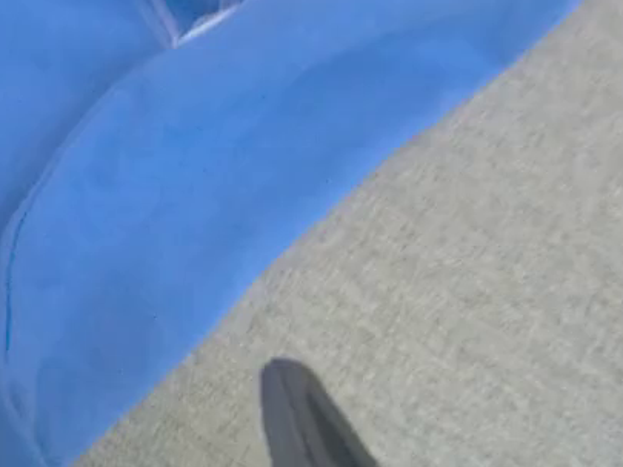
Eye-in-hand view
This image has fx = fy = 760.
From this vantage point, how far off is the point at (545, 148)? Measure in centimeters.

19.9

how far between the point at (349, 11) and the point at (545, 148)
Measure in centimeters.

6.4

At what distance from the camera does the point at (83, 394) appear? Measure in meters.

0.138

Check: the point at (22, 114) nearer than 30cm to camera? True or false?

true

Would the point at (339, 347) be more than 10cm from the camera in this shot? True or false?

true

